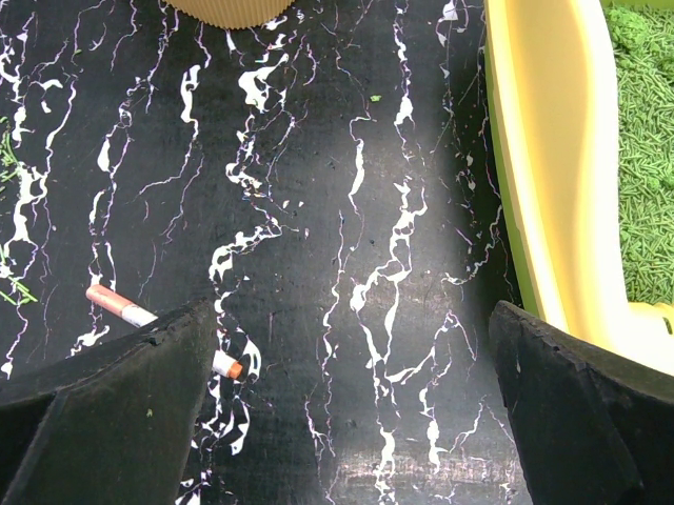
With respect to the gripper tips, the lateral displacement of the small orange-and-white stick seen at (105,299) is 0.178 meters left.
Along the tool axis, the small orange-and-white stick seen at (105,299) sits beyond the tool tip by 0.100 meters.
